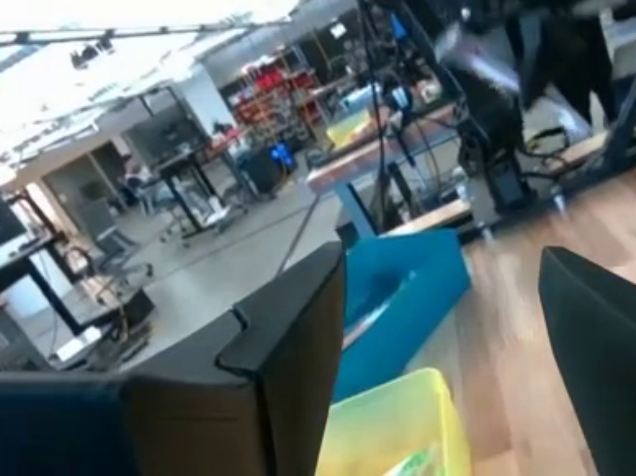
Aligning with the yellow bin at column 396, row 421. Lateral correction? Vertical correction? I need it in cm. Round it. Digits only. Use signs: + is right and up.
-1, -27
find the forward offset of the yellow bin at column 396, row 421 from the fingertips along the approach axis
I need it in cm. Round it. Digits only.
24
